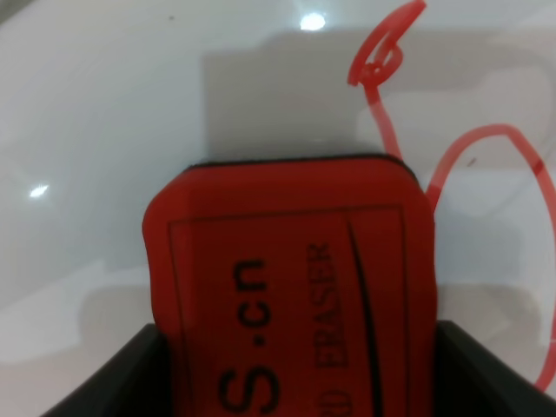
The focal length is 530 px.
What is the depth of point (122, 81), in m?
0.106
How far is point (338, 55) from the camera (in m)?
0.105
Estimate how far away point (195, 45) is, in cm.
10.5
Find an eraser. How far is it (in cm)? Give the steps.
Pixel: (287, 287)
Edges: (151, 285), (436, 285)
Size in the image = 436 - 151 = 285 px
True size: about 5.4 cm
Depth = focal length * true size / size in the image = 530 * 5.4 / 285 = 10.0 cm
